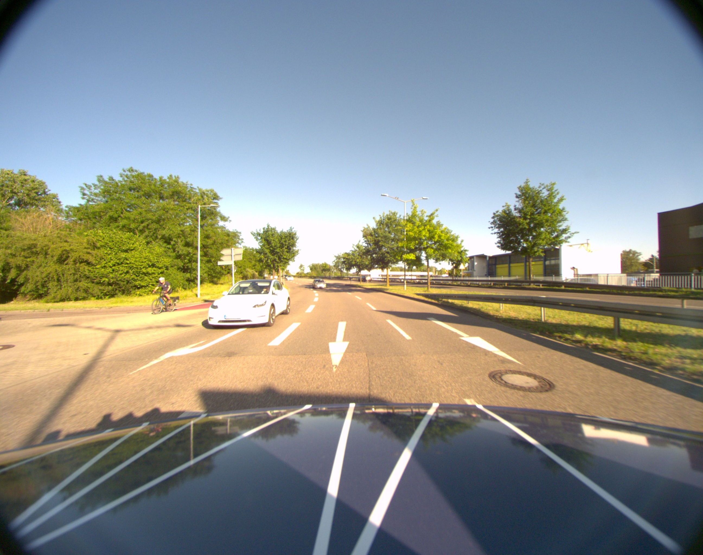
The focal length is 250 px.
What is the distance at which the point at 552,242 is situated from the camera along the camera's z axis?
21947 mm

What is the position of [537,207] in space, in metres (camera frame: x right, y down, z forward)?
(16.56, -6.52, 22.15)

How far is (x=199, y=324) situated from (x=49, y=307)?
14.2 m

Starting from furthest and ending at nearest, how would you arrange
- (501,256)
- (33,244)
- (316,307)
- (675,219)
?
(501,256) → (675,219) → (33,244) → (316,307)

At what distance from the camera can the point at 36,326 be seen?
9.26m

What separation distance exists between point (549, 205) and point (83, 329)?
103 feet

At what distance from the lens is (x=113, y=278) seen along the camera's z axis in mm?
18685

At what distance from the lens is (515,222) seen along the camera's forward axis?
22.6 meters

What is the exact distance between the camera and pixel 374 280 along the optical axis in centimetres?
5664

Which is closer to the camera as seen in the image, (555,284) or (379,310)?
(379,310)

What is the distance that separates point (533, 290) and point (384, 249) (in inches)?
668

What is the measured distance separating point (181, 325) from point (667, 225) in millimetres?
36812

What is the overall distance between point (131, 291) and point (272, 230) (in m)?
14.4

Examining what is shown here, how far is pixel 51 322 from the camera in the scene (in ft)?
34.4

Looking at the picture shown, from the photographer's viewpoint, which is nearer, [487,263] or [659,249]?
[659,249]

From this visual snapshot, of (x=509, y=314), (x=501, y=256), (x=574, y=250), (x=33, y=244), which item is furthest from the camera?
(x=501, y=256)

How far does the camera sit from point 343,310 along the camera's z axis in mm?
13004

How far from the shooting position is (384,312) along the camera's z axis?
11.6 m

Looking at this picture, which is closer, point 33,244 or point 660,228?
point 33,244

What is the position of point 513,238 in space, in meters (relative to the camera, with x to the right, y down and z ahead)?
(15.84, -4.10, 24.36)

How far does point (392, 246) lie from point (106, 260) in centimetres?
2772

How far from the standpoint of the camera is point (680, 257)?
20905 mm

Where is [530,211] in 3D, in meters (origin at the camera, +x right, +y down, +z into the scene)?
(15.60, -6.03, 21.62)
